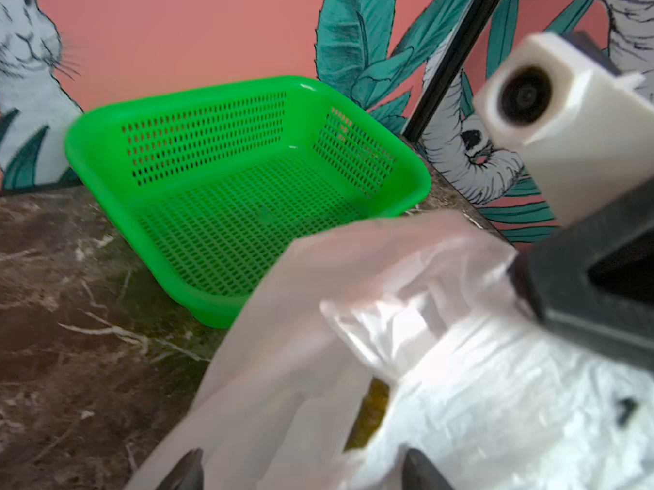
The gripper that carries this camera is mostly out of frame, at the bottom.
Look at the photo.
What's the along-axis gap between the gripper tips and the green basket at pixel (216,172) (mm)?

roughly 413 mm

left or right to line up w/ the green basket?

left

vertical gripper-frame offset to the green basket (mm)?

up: 7 mm

